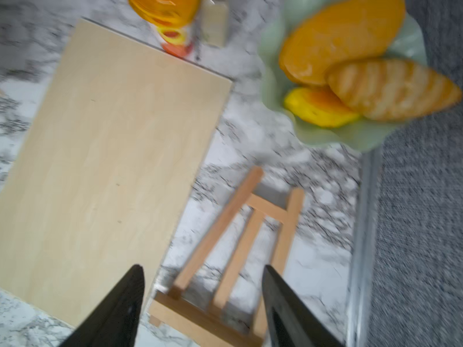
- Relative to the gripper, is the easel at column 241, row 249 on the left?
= No
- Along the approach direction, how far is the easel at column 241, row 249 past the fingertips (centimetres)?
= 16
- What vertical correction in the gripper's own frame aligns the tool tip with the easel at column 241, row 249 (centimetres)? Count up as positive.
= -16
